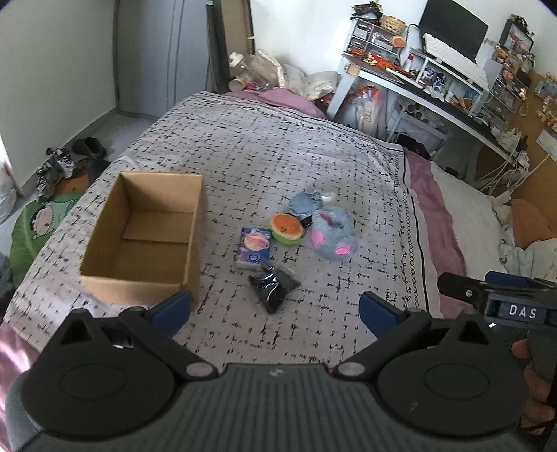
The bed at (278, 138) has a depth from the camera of 0.681 m.
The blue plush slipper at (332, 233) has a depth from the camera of 0.409 m.
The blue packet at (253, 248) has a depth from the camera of 0.409 m.
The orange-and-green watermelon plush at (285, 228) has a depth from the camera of 0.433 m.
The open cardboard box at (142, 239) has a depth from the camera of 0.398 m.
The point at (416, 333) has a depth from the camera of 0.074 m.
